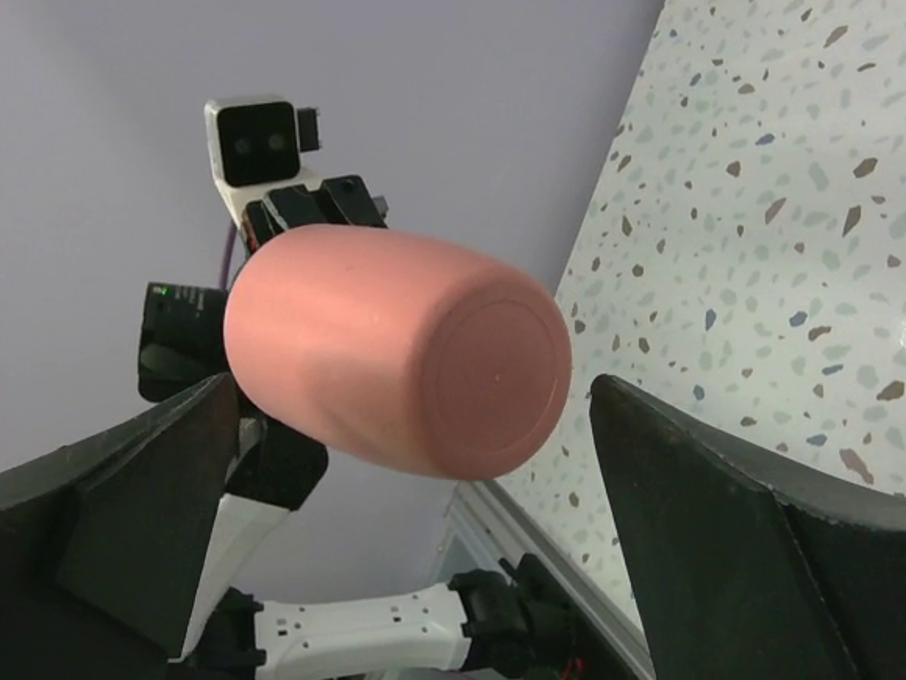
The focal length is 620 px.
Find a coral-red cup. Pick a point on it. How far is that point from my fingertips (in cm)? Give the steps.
Where the fingertips would meet: at (412, 388), depth ≈ 14.9 cm
Coral-red cup: at (408, 350), depth ≈ 13.7 cm
Forward = object depth - fingertip depth = 13.7 - 14.9 = -1.2 cm
Right of the fingertips ≈ -0.1 cm
Down from the fingertips ≈ -1.0 cm
Straight-line distance = sqrt(forward^2 + right^2 + down^2) = sqrt((-1.2)^2 + (-0.1)^2 + (-1.0)^2) = 1.6 cm
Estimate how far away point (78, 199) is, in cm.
64.4
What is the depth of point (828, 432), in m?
0.479
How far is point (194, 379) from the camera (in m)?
0.344
